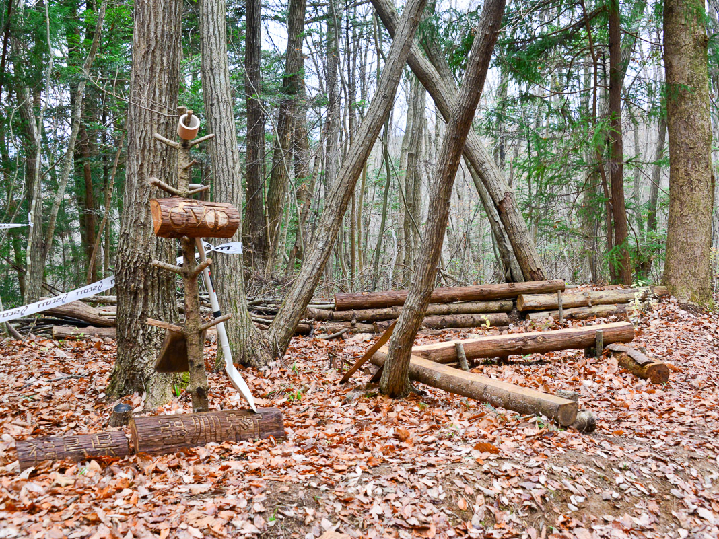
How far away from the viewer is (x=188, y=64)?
10960 mm

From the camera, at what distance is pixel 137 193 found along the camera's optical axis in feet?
16.1

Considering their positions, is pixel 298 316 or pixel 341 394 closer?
pixel 341 394

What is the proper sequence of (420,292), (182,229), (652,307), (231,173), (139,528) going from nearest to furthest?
(139,528)
(182,229)
(420,292)
(231,173)
(652,307)

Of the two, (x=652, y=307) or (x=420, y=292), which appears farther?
(x=652, y=307)

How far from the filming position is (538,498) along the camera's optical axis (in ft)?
11.2

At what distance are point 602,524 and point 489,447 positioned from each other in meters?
0.93

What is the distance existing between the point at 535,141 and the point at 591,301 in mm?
3671

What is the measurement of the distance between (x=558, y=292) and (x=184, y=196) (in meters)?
7.16

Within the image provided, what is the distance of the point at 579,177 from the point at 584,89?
891 centimetres

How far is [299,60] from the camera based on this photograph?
11.6m

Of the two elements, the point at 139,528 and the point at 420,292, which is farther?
the point at 420,292

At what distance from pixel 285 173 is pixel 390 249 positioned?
10455 mm

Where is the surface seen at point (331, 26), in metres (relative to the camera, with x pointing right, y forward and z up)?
(-0.72, 12.97, 6.24)

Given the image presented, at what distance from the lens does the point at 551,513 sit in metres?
3.34

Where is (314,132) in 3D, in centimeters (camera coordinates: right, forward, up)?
(-122, 1353, 368)

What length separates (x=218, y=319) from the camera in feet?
12.0

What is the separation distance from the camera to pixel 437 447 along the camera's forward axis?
409 cm

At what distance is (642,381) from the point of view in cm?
600

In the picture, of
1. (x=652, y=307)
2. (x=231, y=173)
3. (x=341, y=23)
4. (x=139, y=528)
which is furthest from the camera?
(x=341, y=23)

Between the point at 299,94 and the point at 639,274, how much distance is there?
8786 mm

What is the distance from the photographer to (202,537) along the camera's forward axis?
2756mm

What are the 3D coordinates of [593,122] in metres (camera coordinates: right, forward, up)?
(4.67, 10.02, 2.93)
